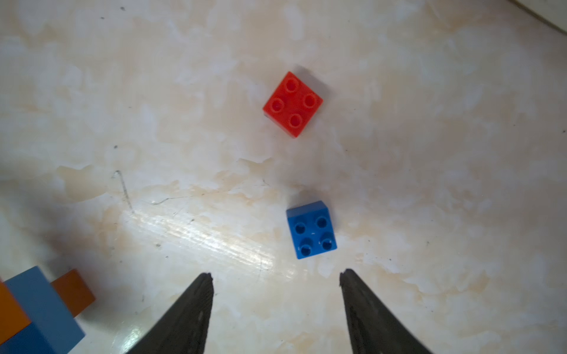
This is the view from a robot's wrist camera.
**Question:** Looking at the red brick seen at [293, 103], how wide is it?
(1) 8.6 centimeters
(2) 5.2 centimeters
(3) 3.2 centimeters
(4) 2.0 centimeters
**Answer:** (3)

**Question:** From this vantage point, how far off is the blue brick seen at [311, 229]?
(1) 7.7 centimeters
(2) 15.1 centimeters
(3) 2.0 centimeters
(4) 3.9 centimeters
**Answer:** (2)

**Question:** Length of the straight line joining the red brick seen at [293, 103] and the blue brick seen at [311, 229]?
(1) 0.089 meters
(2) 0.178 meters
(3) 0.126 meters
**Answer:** (1)

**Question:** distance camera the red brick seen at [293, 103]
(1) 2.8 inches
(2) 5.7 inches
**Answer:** (2)

